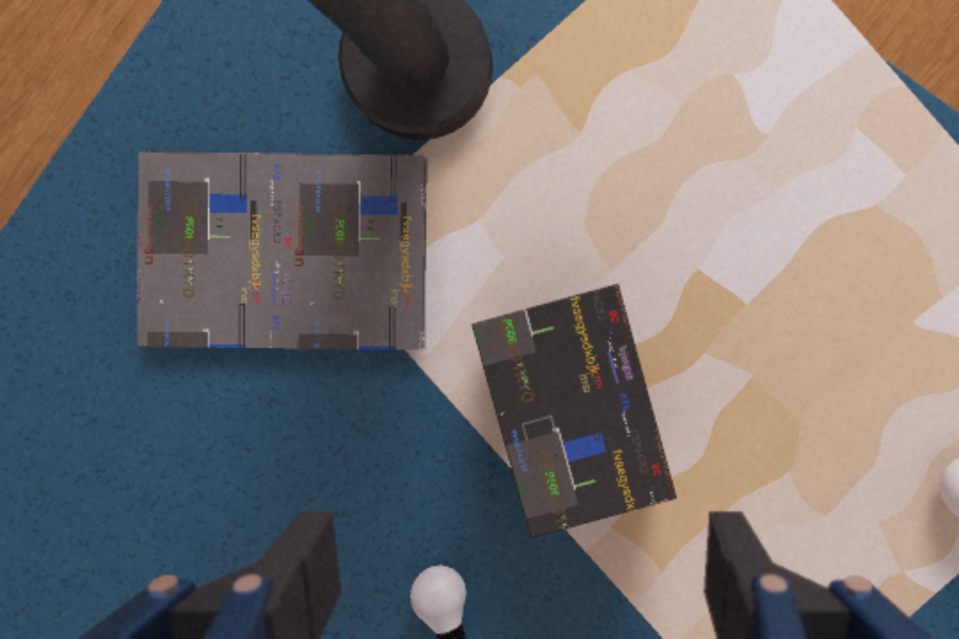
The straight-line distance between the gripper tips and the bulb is 28.9cm.
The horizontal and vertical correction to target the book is 16.3cm to the left and 0.5cm up.
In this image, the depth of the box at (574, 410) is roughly 37.0cm.
